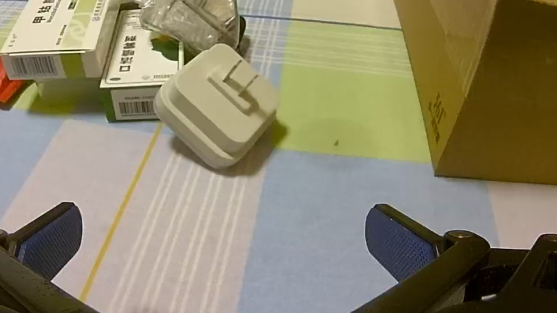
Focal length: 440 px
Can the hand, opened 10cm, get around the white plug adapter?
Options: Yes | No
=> Yes
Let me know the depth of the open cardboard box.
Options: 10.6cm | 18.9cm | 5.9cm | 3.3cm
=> 18.9cm
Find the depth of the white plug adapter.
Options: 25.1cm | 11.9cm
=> 25.1cm
